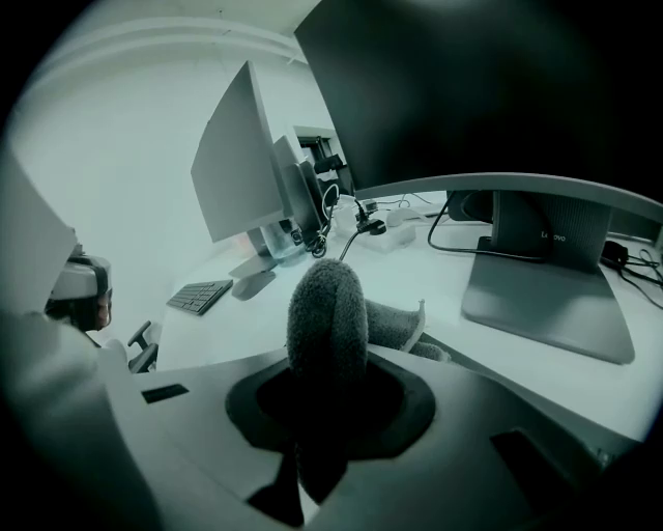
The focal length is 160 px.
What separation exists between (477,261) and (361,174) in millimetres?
207

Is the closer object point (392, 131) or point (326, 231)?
point (392, 131)

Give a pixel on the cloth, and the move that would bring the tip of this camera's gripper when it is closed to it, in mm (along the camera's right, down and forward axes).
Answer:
(327, 311), offset (5, -32, -41)

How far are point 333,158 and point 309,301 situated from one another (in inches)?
76.10

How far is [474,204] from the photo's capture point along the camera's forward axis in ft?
0.621

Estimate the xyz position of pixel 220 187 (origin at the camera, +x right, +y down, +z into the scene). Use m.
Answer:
(-0.301, -0.202, 0.341)

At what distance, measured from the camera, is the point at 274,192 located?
23.7 cm

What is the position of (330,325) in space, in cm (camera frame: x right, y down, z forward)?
(-0.1, 2.7, 6.5)

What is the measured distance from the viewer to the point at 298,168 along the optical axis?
44.8 centimetres

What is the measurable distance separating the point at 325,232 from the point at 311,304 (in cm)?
36.5

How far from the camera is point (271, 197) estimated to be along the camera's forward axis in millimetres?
245

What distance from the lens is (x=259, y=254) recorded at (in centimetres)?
55.5

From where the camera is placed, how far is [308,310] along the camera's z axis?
6.4cm

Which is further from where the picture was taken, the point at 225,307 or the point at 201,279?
the point at 201,279

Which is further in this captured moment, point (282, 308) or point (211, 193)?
point (211, 193)

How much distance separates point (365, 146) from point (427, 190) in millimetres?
99

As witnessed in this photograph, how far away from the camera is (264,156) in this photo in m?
0.214

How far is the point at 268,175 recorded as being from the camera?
22.7 centimetres
